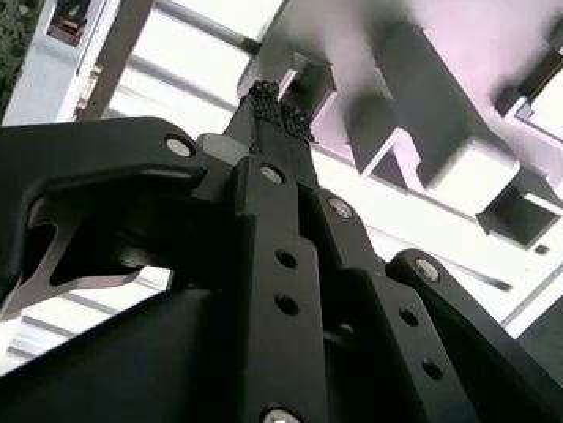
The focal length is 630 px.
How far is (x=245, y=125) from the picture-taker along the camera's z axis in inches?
5.96

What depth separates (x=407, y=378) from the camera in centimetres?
8.4

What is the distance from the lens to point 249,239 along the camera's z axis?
95mm

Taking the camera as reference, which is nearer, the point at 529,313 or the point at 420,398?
the point at 420,398

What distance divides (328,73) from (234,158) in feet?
0.757

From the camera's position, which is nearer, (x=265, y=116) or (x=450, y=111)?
(x=265, y=116)

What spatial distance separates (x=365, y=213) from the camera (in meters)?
0.440

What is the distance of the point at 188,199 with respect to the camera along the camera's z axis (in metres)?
0.108

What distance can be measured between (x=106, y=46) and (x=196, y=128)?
0.082 meters

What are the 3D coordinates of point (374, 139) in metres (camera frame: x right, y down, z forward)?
(0.053, -0.042, 0.367)

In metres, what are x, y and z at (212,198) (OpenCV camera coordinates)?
(-0.012, -0.002, 0.111)

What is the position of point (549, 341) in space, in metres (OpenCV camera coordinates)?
(0.704, 0.341, 1.748)

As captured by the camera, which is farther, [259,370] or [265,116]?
[265,116]

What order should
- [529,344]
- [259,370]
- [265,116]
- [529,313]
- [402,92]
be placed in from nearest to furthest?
1. [259,370]
2. [265,116]
3. [402,92]
4. [529,313]
5. [529,344]

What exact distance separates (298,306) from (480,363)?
38mm

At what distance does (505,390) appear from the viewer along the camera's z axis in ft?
0.336

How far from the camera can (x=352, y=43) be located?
14.24 inches

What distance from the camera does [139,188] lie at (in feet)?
0.337

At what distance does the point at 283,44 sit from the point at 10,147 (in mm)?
287

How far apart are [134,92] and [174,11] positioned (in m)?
0.057

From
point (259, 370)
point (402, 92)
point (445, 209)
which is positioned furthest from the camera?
point (445, 209)

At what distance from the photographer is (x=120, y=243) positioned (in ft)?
0.348

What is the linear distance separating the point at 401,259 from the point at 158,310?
0.179 feet
